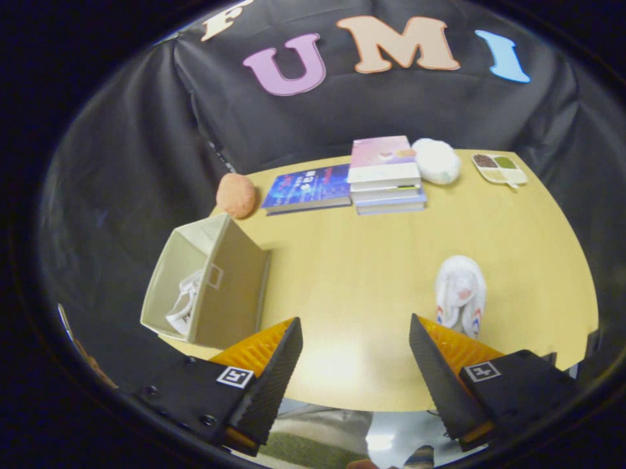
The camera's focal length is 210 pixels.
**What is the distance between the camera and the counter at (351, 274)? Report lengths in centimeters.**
The camera is 40.8 cm from the counter at (351, 274).

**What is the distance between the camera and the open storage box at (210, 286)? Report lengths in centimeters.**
About 31.5 cm.

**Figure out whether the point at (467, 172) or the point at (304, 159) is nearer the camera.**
I'd say the point at (467, 172).

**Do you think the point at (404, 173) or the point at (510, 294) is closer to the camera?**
The point at (510, 294) is nearer.

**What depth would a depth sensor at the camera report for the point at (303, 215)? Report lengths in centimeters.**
Close to 57.7 cm.

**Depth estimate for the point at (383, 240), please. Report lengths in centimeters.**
Estimated at 43.6 cm.

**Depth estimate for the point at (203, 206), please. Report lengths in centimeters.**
Roughly 95.2 cm.

